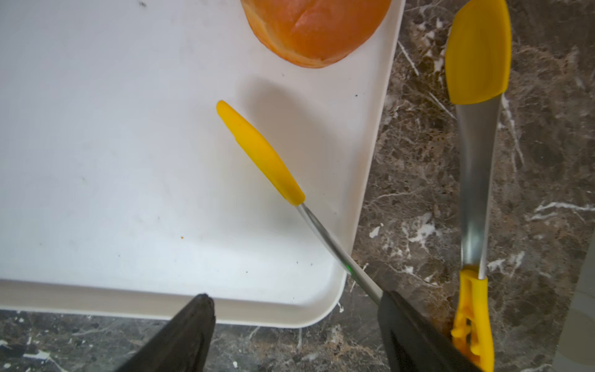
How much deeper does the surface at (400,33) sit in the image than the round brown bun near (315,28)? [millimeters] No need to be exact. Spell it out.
forty-nine millimetres
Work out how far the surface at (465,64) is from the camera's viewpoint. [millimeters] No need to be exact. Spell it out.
one hundred fifty-five millimetres
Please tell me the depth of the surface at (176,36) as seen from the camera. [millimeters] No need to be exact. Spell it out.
one hundred thirty-one millimetres
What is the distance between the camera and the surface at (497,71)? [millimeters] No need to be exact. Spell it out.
one hundred thirty-nine millimetres
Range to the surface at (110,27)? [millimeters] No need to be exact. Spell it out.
one hundred twenty-four millimetres
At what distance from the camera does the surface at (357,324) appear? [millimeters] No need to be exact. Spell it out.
one hundred eighty-one millimetres
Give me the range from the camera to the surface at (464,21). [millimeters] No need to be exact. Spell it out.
one hundred fifty-one millimetres
